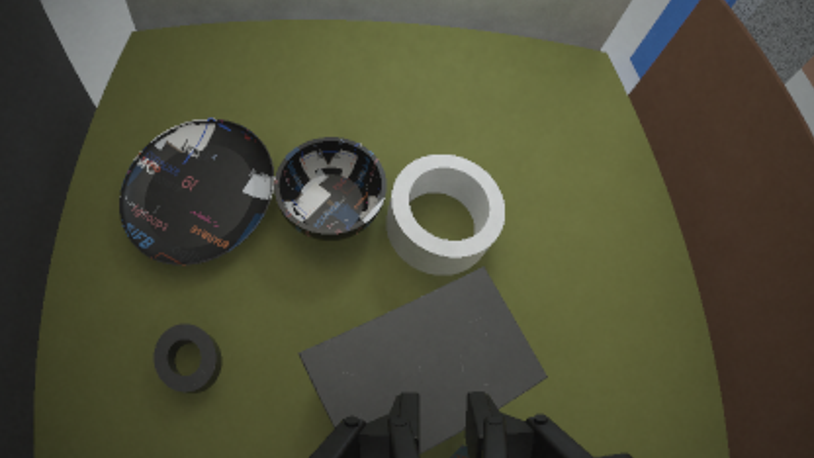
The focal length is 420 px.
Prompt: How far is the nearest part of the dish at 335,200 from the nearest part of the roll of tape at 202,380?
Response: 12 centimetres.

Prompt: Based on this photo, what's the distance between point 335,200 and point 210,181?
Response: 13 centimetres.

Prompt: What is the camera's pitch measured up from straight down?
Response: 27 degrees.

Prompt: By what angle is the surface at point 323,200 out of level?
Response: 0 degrees.

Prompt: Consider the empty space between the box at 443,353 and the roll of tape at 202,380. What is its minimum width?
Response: 9 centimetres.

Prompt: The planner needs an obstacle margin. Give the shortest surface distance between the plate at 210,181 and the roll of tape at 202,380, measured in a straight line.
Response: 5 centimetres.

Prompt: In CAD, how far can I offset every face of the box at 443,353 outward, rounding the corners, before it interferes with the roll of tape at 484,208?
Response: 5 centimetres.

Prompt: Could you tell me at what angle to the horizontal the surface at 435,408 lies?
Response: 0 degrees.

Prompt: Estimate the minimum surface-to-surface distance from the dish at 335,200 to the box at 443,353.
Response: 10 centimetres.

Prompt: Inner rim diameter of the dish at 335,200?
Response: 9 centimetres.

